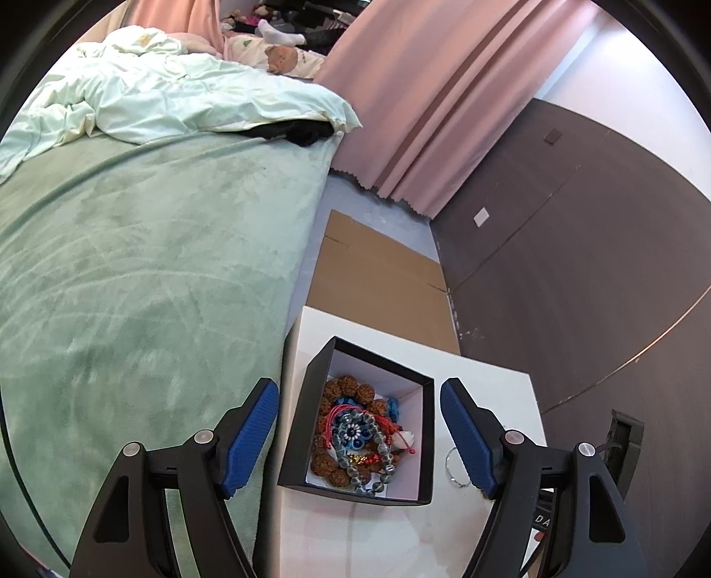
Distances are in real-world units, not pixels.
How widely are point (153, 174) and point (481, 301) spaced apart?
1186mm

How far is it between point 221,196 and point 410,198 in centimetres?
146.5

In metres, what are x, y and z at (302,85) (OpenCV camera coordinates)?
(-0.149, -0.607, 0.548)

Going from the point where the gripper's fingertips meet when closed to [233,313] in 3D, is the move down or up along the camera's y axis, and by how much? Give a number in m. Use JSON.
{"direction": "up", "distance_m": 0.031}

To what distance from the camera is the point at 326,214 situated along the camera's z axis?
48.56 inches

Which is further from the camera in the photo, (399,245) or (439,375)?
(399,245)

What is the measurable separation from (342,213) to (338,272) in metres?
0.44

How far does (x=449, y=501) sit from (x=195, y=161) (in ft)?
1.90

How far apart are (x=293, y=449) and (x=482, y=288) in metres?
1.14

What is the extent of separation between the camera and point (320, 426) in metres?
0.20

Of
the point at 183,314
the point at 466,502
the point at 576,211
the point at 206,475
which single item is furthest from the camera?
the point at 576,211

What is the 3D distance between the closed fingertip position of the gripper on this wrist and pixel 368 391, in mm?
112

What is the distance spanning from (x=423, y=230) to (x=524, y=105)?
106.9 centimetres

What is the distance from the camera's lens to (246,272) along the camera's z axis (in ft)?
0.90

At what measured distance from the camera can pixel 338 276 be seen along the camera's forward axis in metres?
1.02

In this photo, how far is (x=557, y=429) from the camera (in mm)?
585

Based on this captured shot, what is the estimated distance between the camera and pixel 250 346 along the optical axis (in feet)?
0.77

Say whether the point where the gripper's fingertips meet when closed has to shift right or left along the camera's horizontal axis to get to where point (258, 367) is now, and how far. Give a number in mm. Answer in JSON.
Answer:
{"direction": "left", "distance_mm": 87}

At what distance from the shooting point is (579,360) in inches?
23.77

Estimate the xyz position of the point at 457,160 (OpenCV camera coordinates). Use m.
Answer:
(0.571, -0.852, 1.325)

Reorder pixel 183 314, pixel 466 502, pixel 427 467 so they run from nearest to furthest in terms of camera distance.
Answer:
pixel 427 467, pixel 183 314, pixel 466 502

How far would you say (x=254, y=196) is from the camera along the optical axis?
0.36 metres

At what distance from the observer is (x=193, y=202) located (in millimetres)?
290

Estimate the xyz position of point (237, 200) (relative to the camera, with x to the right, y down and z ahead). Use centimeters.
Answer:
(-16.8, -15.1, 33.4)

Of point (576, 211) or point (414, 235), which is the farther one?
point (414, 235)

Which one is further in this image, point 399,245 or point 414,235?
point 414,235

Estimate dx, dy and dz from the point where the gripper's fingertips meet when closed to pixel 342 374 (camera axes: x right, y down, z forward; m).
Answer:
(-0.013, 0.024, 0.110)
